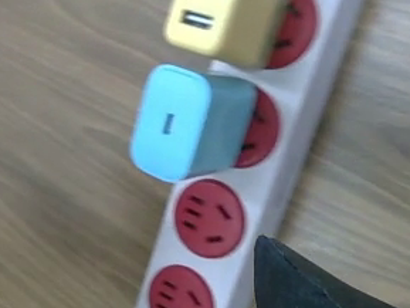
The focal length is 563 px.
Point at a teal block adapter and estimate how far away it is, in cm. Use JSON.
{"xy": [187, 124], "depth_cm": 20.7}
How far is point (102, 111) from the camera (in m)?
0.325
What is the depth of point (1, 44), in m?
0.369
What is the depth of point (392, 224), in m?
0.240
